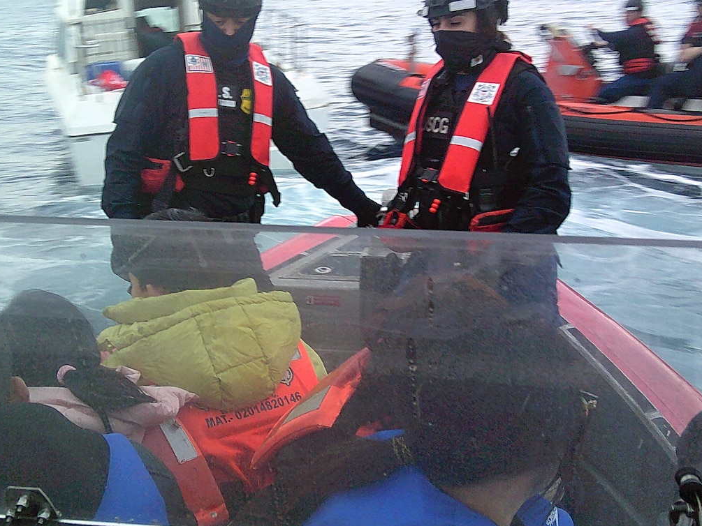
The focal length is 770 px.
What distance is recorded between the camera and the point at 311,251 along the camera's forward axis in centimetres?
83

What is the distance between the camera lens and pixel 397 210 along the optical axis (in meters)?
2.00

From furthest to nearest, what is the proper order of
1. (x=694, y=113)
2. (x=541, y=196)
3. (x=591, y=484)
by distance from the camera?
1. (x=694, y=113)
2. (x=541, y=196)
3. (x=591, y=484)

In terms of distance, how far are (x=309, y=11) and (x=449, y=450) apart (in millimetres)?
32900

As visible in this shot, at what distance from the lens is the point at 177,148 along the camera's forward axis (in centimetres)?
200

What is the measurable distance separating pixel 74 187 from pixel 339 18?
21.9 meters

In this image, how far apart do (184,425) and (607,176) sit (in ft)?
21.2

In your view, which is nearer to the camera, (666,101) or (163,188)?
(163,188)

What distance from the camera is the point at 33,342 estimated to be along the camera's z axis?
0.82 metres

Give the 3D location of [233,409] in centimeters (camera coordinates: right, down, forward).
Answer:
(-14, 17, 90)

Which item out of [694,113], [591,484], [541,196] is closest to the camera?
[591,484]

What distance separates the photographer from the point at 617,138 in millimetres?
6388

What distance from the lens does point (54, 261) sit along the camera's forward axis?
2.77 feet

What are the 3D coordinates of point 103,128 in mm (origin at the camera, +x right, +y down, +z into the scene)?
(-1892, -1034, 5749)

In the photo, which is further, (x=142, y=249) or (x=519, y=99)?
(x=519, y=99)

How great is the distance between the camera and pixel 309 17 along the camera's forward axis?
28003 mm

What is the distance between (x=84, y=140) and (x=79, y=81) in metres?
1.15

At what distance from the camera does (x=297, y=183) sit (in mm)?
6510

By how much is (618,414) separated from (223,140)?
1443 millimetres

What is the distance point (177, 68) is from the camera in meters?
1.96

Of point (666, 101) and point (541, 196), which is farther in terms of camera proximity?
point (666, 101)

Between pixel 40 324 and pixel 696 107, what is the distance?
656cm

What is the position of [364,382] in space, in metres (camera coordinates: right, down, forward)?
(0.01, 0.12, 0.80)
